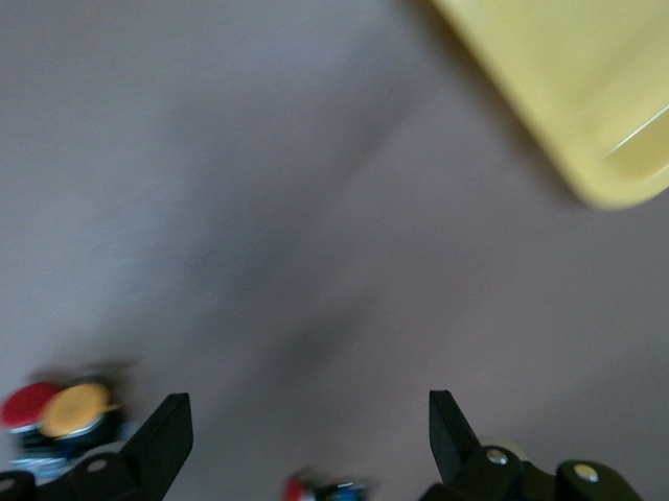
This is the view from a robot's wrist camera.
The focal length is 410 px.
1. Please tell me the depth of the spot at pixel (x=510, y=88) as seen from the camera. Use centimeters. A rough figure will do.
21 cm
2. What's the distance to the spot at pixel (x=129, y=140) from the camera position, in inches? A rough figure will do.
9 in
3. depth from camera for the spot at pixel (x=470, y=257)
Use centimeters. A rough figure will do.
28 cm
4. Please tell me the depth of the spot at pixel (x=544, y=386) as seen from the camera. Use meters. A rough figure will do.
0.35 m
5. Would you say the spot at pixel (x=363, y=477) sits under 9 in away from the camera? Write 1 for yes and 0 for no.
0
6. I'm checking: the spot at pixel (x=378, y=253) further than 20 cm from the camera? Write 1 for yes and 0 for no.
1
